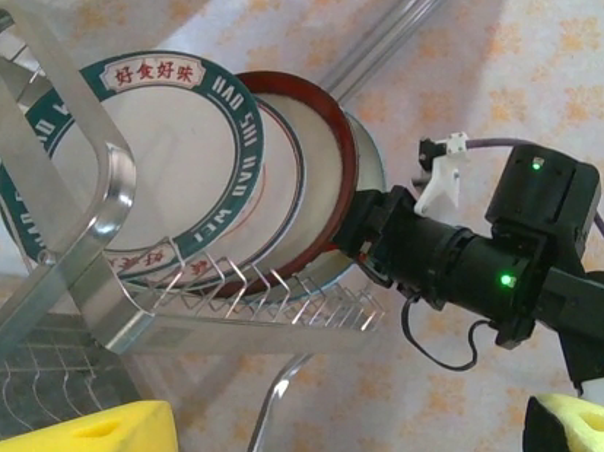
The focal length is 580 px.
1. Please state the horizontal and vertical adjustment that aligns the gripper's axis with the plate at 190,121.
Left: 115mm, down: 47mm.
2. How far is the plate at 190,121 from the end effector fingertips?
About 349mm.
